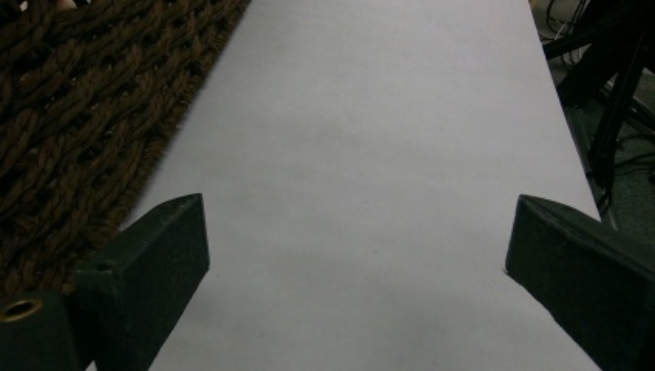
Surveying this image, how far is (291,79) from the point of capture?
186 millimetres

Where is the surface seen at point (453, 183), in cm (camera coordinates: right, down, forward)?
(6.0, -0.1, 15.8)

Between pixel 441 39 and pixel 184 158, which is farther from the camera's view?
pixel 441 39

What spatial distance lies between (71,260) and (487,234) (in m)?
0.153

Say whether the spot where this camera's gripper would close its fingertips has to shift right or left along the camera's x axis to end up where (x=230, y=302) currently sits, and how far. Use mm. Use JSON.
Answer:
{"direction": "left", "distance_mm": 42}

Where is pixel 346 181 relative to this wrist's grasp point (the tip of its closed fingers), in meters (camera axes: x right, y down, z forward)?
(0.000, -0.008, 0.039)

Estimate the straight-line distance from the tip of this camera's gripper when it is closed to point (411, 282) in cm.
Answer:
4.2

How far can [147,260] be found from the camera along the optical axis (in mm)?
62

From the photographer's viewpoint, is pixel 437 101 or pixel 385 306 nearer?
pixel 385 306

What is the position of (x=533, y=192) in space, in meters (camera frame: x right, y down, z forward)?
(0.099, 0.004, 0.161)

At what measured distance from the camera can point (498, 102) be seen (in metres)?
0.196

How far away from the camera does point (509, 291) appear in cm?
13.1

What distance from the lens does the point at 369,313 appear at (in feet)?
0.394

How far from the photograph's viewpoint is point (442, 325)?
0.395 feet

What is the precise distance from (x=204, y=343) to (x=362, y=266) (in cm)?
6.1

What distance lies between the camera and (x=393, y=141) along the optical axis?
16.9cm

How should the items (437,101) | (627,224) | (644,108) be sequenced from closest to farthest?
(437,101)
(627,224)
(644,108)

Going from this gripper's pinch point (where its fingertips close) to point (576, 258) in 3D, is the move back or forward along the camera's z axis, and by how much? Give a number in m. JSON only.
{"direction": "back", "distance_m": 0.043}

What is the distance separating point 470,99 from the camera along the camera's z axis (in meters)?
0.194

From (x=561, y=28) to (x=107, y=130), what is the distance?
162.0 centimetres

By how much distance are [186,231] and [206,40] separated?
12.9 centimetres

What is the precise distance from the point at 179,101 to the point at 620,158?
1537mm

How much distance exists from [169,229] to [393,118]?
0.446 ft

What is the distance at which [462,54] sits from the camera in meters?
0.220

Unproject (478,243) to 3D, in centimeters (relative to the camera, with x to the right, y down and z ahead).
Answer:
(6.4, 2.5, 14.1)

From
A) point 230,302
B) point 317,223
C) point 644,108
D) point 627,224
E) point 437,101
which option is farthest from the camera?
point 644,108

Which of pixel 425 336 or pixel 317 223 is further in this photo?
pixel 317 223
